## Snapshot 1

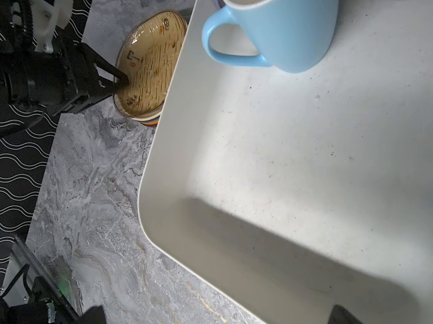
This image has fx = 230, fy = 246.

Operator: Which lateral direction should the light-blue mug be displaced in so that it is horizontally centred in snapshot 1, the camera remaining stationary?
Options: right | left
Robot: left
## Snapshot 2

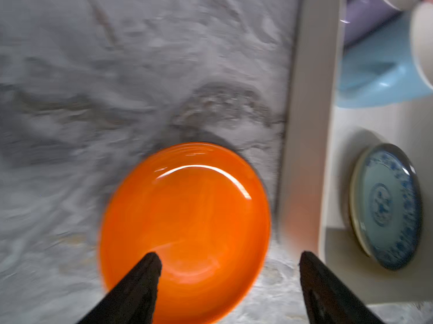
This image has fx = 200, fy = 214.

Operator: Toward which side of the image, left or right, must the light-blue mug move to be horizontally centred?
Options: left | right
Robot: left
